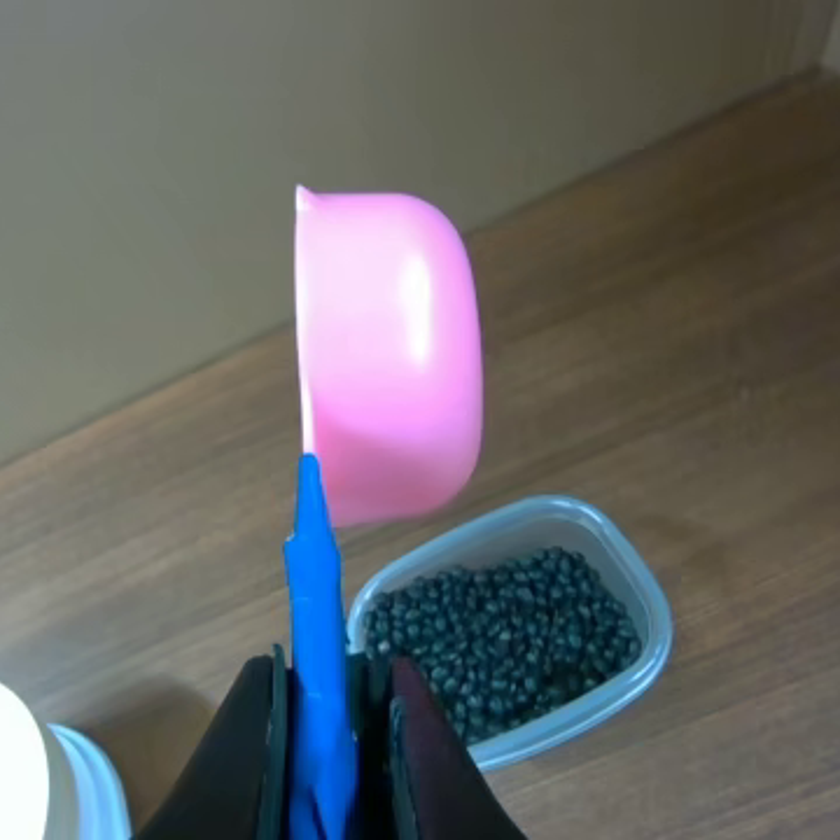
### Jaw opening for the pink scoop at x=383, y=283?
About 33 millimeters

### The pink scoop at x=383, y=283 length?
About 62 millimeters

### Which one is farther, camera-wise: the bowl at x=544, y=521 or the pink scoop at x=383, y=283?
The bowl

### For the log: distance between the pink scoop at x=383, y=283 and the bowl at x=544, y=521?
About 326 millimeters

